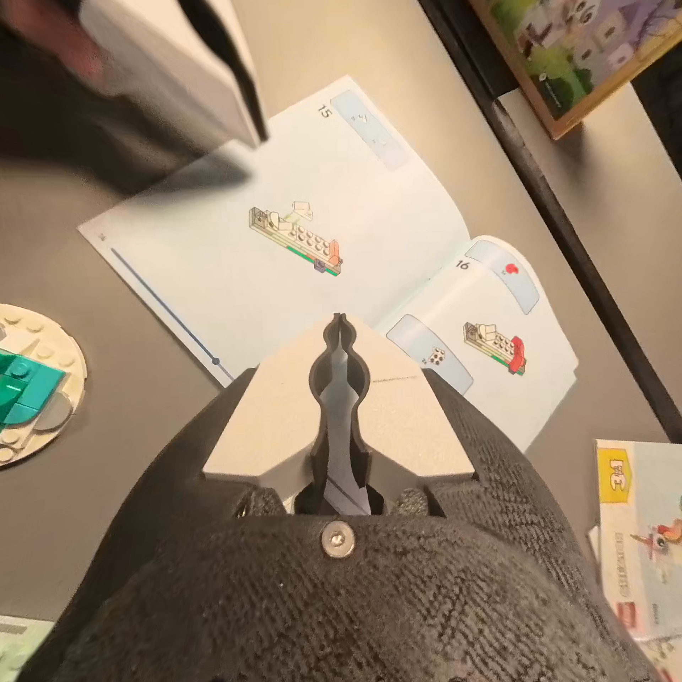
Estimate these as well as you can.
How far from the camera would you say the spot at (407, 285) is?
roughly 17.0 cm
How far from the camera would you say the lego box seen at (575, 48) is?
roughly 18.2 cm
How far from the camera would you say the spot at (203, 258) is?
roughly 14.1 cm
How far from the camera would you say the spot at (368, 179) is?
roughly 17.2 cm
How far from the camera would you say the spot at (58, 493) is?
roughly 11.7 cm
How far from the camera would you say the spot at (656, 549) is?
roughly 20.2 cm
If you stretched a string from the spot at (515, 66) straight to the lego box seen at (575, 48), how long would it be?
roughly 3.8 cm
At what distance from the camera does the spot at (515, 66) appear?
roughly 20.9 cm
